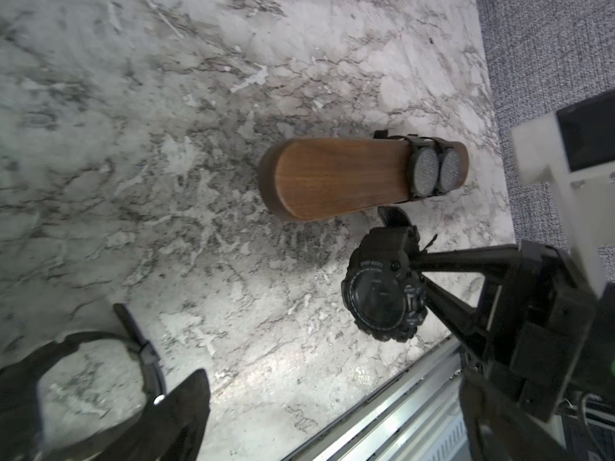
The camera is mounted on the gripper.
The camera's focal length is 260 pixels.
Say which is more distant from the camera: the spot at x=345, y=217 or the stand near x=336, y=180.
spot at x=345, y=217
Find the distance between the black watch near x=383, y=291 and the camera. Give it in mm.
146
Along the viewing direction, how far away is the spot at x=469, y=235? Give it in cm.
42.8
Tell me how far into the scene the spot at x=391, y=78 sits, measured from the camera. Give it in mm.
348
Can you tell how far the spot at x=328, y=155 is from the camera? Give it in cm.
16.2
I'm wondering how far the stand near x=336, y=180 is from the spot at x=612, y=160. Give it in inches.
5.2
